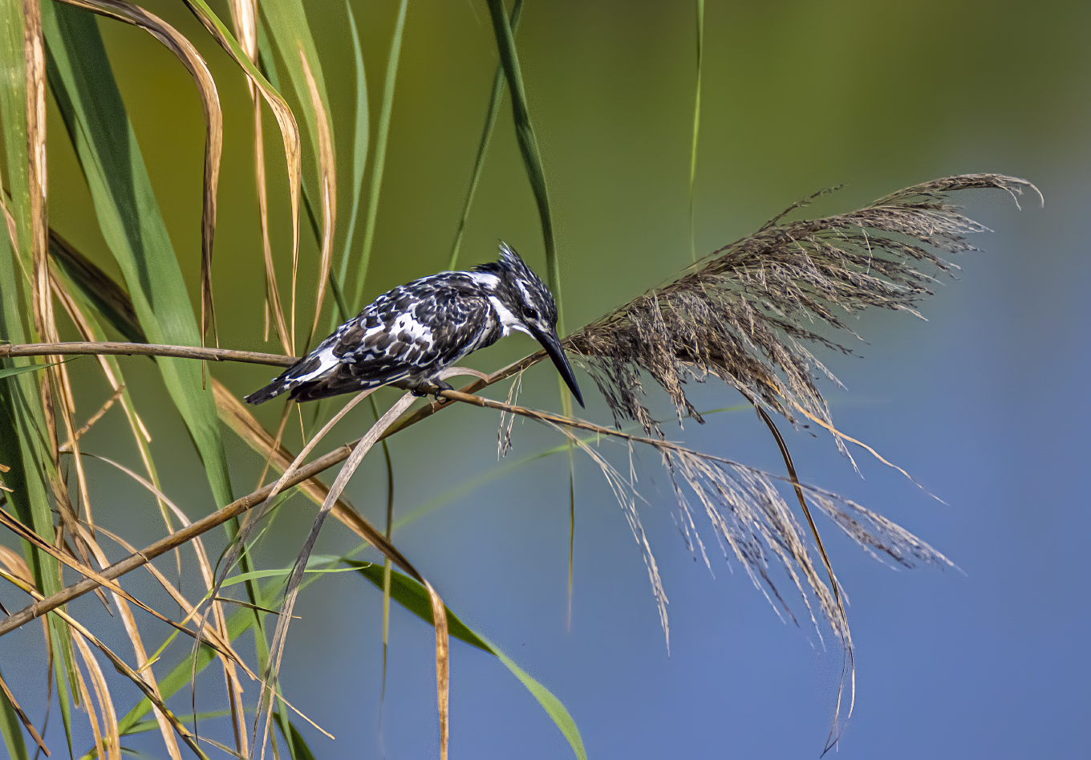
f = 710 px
Given the spot at pixel column 174, row 477 and the spot at pixel column 846, row 266, return the one farther from the camera. Answer: the spot at pixel column 174, row 477
Say the depth of the dried grass clump at column 778, row 302. (in centimetres) Answer: 41.1 cm
What distance separates the spot at pixel column 5, row 62 from the camera (centimetres)? Answer: 33.3 cm
What distance separates the dried grass clump at column 778, row 302 from the spot at pixel column 5, row 62 (centimetres)? Answer: 40.9 cm
From where this photo was taken, how far away is the spot at pixel column 631, row 335 (centimetres)? Answer: 39.7 cm
